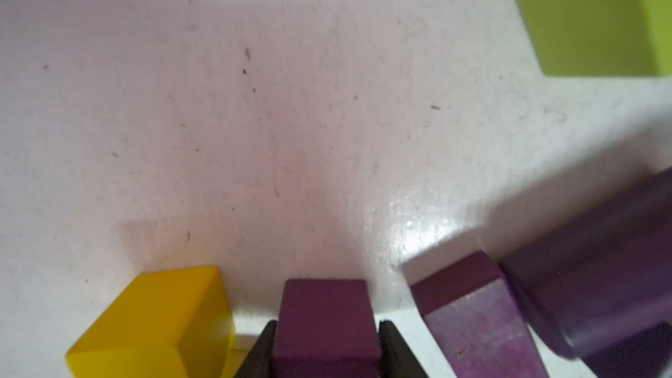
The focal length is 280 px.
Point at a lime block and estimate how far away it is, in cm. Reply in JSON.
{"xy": [615, 8], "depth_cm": 5.2}
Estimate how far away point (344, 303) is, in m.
0.09
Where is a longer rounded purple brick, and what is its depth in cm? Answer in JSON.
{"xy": [624, 255], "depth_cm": 7.2}
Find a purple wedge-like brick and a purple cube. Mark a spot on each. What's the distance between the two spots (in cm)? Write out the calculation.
Purple wedge-like brick: at (482, 341), depth ≈ 9.0 cm
Purple cube: at (325, 367), depth ≈ 7.2 cm
Difference in the image plane ≈ 5.1 cm
Depth difference = 9.0 - 7.2 = 1.8 cm
Straight-line distance = sqrt(difference in the image plane^2 + depth difference^2) = sqrt(5.1^2 + 1.8^2) = 5.4 cm
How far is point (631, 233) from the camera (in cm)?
7.3
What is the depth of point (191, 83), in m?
0.08
